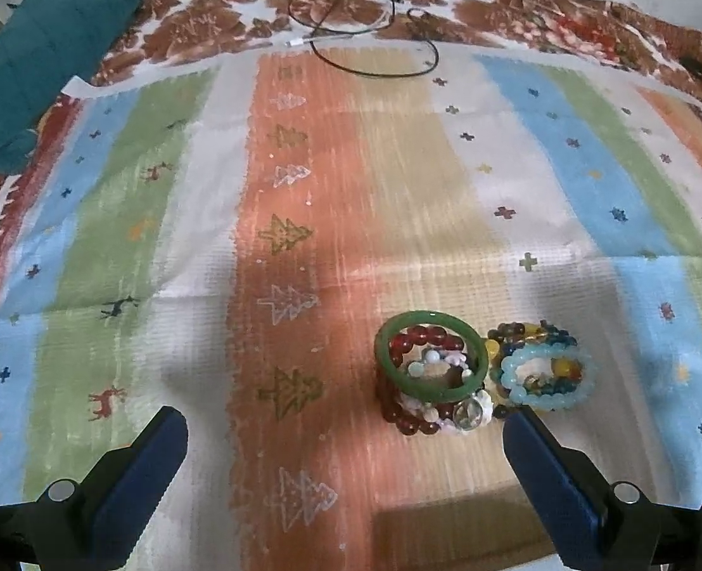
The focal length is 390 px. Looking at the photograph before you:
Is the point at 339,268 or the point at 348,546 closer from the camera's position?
the point at 348,546

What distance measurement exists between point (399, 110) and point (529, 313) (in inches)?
10.58

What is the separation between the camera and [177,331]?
262 millimetres

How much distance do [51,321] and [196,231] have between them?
15.8 centimetres

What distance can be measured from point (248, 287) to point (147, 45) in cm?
59.0

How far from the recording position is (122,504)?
6.6cm

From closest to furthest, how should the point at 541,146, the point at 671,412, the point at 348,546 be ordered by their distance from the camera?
the point at 348,546, the point at 671,412, the point at 541,146

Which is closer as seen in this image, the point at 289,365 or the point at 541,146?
the point at 289,365

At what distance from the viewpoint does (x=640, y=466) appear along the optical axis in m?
0.203

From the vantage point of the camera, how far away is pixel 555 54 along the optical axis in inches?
21.49

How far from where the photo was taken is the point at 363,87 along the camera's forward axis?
0.434 metres

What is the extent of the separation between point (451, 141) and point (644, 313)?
0.254m

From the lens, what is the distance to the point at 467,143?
0.379 metres

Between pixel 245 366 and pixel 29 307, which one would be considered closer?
pixel 245 366

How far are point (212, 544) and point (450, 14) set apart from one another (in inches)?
31.78

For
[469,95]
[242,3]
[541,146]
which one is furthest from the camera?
[242,3]

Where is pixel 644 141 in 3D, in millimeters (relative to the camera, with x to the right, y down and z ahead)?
(427, -215, 420)

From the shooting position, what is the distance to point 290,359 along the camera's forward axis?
0.832 feet

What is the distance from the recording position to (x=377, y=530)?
19.5 centimetres

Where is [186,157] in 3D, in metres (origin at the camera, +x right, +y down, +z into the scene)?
(-0.173, -0.137, 0.371)

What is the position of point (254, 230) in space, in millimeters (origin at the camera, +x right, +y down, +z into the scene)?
(-79, -46, 313)

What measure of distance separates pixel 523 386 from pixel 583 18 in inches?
33.23

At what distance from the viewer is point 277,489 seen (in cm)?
20.5
